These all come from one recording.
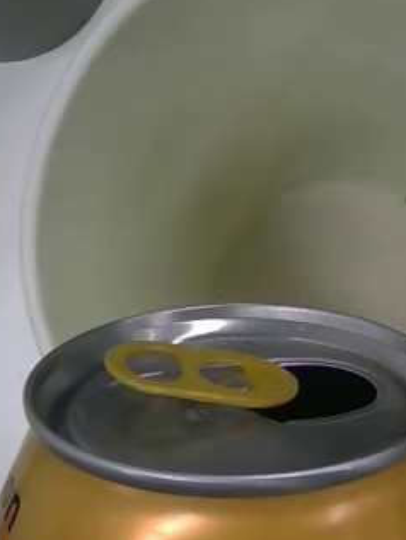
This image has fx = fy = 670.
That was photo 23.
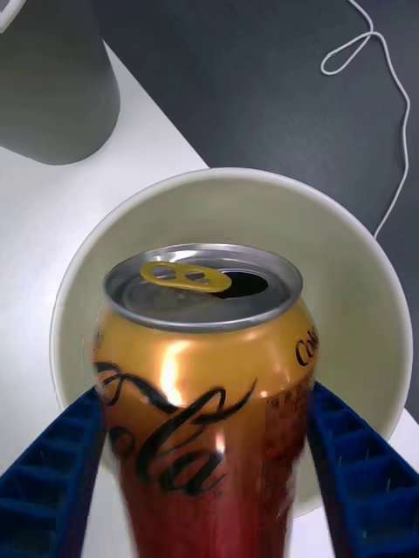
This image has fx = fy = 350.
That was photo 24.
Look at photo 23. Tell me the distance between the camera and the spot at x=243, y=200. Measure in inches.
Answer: 15.4
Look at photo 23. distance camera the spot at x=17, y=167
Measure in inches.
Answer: 19.5
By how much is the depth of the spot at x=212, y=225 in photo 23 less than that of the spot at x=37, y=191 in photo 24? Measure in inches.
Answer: 2.4
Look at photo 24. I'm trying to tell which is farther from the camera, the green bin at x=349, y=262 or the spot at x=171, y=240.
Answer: spot at x=171, y=240
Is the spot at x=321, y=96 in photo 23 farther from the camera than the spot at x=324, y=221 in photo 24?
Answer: Yes.
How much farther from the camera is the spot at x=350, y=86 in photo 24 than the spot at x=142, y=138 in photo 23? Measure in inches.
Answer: 31.9
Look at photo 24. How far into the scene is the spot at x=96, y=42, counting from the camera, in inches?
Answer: 12.5
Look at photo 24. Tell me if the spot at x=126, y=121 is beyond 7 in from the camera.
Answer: Yes.
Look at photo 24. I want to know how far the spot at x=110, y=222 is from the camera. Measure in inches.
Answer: 7.8
